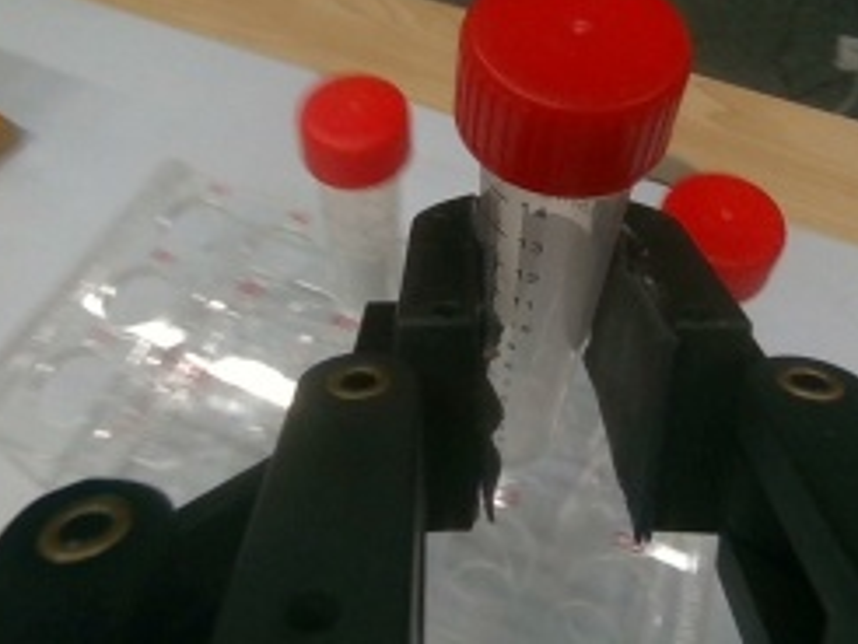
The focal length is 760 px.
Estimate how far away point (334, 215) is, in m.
0.152
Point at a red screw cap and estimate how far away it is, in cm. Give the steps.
Pixel: (726, 211)
Edges: (696, 177), (768, 267)
Size in the image = √((768 - 696)² + (267 - 177)²) = 115 px
True size ≈ 1.9 cm
Distance = focal length × true size / size in the image = 760 × 1.9 / 115 = 12.6 cm
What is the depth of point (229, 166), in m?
0.302
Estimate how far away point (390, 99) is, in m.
0.140
